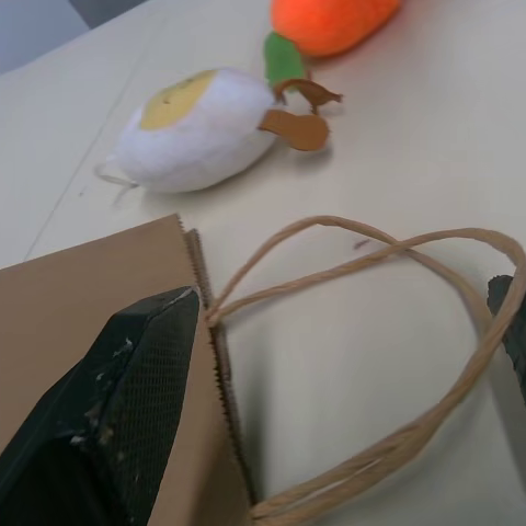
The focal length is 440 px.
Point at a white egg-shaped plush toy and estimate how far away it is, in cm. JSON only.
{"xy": [196, 134], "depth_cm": 18.9}
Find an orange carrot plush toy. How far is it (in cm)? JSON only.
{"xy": [324, 27], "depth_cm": 23.6}
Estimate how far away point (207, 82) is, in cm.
19.2
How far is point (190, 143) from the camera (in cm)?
19.0
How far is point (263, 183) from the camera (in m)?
0.208
